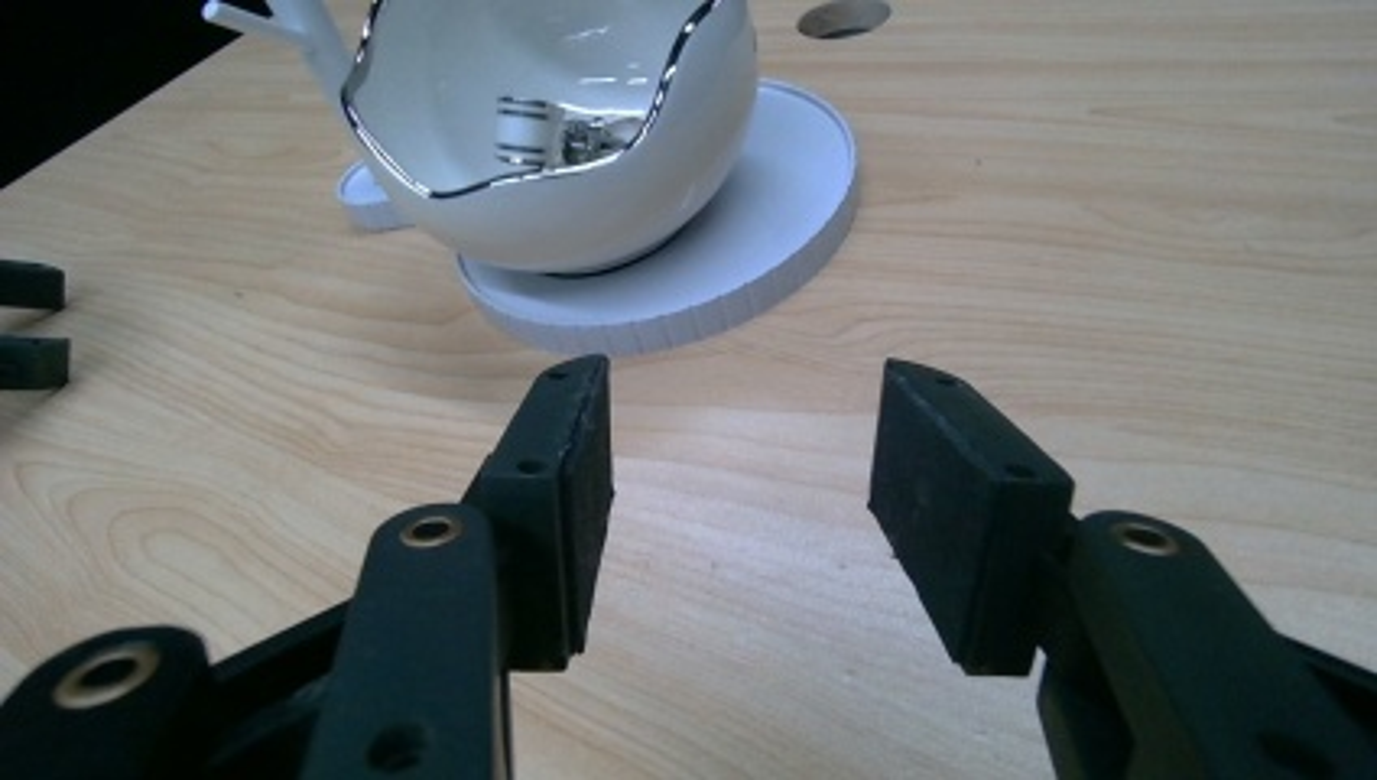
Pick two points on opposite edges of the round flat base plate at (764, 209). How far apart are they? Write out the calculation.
Real size ≈ 14.7 cm
Edge pixels: (520, 337), (853, 147)
Apparent size = √((853 - 520)² + (337 - 147)²) = 383 px
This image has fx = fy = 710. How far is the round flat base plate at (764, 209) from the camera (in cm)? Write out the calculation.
Distance = focal length × real size / apparent size = 710 × 14.7 / 383 = 27.3 cm
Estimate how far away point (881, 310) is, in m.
0.233
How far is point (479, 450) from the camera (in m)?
0.234
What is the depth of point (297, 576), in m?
0.217
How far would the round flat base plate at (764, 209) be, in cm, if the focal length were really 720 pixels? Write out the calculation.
Distance = focal length × real size / apparent size = 720 × 14.7 / 383 = 27.6 cm
